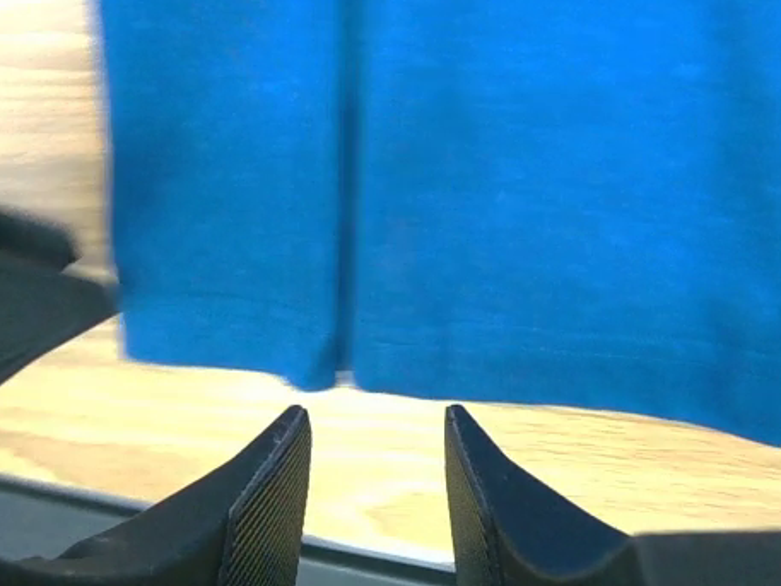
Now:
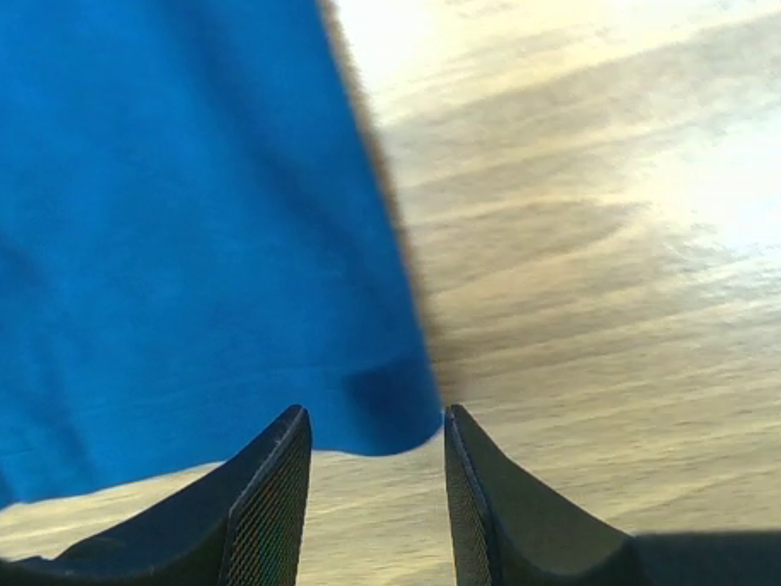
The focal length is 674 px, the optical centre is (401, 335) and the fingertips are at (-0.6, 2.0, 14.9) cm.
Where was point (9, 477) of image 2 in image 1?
[359, 363]
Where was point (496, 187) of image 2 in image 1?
out of view
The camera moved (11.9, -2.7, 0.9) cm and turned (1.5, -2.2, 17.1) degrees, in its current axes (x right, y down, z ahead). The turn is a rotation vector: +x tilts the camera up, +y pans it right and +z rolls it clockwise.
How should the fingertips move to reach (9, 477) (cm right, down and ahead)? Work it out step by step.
Same point in image 1: (359, 363)
Lens distortion: small
Corrected for the turn = (359, 363) rotated by (-1.5, 2.2, -17.1) degrees = (397, 388)
Shift in x = 397 - 9 = 388 px
Pixels from centre = 397 - 401 = -4 px
Depth = (focal length · move right - pixels from centre · move ahead) / shift = (674 · 11.9 - (-4) · 0.9) / 388 = (8020.6 - (-3.6)) / 388 = 8024.2 / 388 = 20.7 cm
Right of the camera ≈ -12.2 cm
Down from the camera ≈ 4.4 cm
Offset = (right, down, depth) - fingertips = (-12.2, 4.4, 20.7) - (-0.6, 2.0, 14.9) = (-11.6, 2.4, 5.8) cm
Between the fingers? no
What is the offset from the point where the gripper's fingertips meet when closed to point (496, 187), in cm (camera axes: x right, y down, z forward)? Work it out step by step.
Same point in image 1: out of view, so can't triangulate
Depth ≈ 15.1 cm
Right of the camera = (x - centre x) · depth / focal length = (496 - 401) · 15.1 / 674 = 2.1 cm
Down from the camera = (y - centre y) · depth / focal length = (187 - 335) · 15.1 / 674 = -3.3 cm
Offset = (right, down, depth) - fingertips = (2.1, -3.3, 15.1) - (-0.6, 2.0, 14.9) = (2.7, -5.3, 0.2) cm
Between the fingers? no
